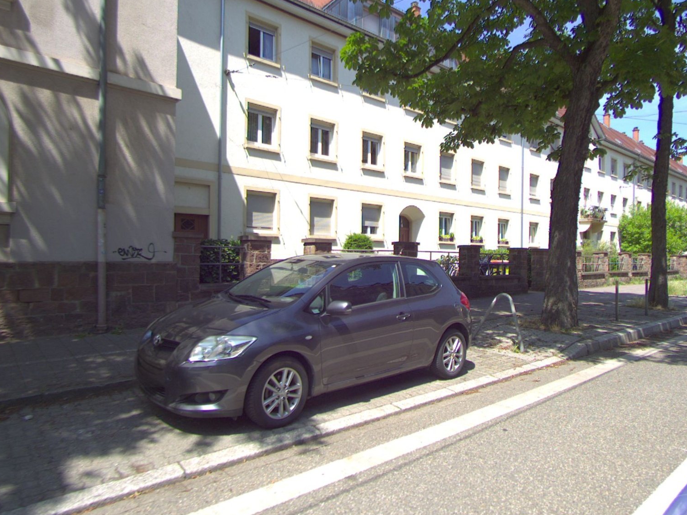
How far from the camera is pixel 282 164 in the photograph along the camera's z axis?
1674 cm

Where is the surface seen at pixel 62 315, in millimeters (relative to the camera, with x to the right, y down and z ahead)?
(-4366, 859, 7050)

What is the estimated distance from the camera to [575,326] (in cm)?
853

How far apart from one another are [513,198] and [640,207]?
57.4 ft

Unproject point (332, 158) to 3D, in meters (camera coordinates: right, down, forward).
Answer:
(-0.44, -3.85, 18.34)

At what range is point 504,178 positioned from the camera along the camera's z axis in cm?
2686

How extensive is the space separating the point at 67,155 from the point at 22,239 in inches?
55.0

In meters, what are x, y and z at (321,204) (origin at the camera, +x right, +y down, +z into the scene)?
(-0.87, -2.04, 18.14)

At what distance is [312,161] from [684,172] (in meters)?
49.4

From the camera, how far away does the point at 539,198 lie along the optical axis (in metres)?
29.2

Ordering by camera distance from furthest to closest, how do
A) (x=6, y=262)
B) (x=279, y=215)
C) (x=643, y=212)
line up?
(x=643, y=212) > (x=279, y=215) > (x=6, y=262)

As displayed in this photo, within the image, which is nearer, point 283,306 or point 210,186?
point 283,306

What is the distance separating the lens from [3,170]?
657cm

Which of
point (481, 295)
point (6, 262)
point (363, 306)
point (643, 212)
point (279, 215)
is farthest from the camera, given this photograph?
point (643, 212)

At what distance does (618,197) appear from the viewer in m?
38.1

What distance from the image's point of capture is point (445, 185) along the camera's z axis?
75.3ft

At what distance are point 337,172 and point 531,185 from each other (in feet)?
52.9

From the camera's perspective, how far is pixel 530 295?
592 inches

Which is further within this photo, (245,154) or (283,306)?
(245,154)

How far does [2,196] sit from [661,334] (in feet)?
39.5

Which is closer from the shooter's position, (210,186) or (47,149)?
(47,149)

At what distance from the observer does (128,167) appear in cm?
772

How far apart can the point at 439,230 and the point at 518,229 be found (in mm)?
7714
